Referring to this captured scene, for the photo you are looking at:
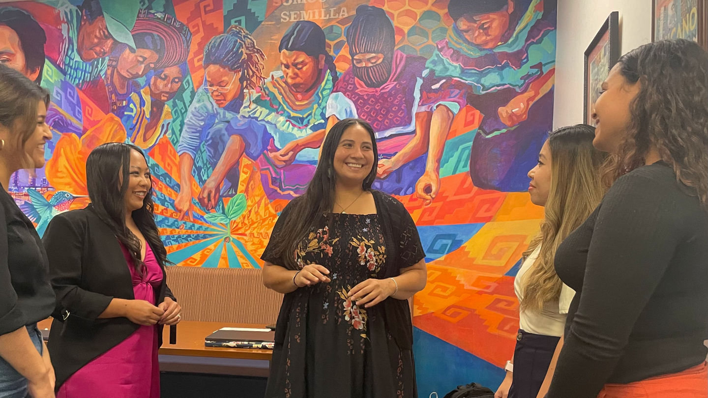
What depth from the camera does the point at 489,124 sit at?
12.7 feet

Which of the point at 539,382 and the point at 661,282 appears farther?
the point at 539,382

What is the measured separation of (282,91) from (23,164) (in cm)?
270

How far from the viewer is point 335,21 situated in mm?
4141

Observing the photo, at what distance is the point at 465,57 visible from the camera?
3932mm

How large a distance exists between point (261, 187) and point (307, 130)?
1.89 ft

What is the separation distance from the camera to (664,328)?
1042mm

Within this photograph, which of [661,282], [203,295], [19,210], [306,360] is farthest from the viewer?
[203,295]

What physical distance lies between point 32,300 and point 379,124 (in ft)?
9.45

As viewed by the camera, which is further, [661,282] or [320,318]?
[320,318]

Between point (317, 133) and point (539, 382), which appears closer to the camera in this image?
point (539, 382)

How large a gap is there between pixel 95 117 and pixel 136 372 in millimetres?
2922

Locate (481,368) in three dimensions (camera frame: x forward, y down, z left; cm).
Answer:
(382, 122, -92)

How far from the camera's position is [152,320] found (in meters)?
2.25

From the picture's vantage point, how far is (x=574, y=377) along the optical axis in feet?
3.48

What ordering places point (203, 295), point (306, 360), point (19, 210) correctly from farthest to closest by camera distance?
1. point (203, 295)
2. point (306, 360)
3. point (19, 210)

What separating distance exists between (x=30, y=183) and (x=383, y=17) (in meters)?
3.29

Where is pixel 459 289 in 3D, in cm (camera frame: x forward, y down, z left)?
(389, 66, -77)

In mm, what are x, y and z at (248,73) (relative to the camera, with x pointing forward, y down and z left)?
(4238, -995, 843)

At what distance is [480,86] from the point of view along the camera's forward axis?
3.90 m

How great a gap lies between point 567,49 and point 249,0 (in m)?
2.43

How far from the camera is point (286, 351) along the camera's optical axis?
6.91ft

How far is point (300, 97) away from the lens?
4160 millimetres
